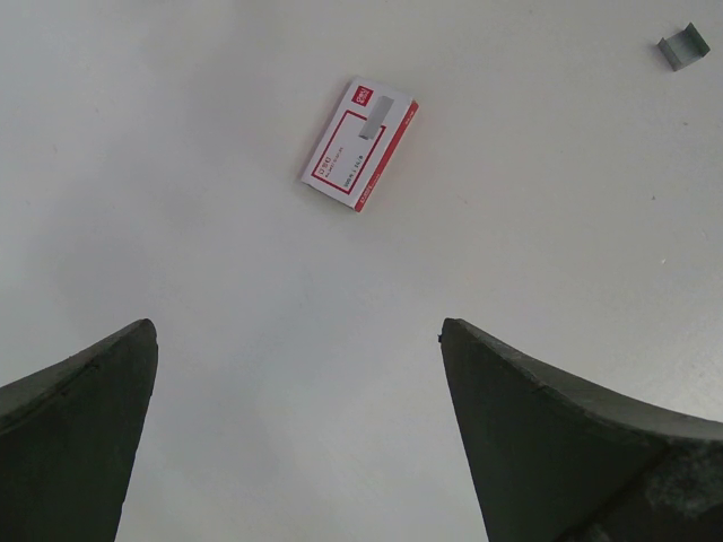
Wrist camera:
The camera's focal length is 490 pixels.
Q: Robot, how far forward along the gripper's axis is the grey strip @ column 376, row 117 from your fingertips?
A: 6.5 inches
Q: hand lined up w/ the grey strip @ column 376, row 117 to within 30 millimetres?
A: Nope
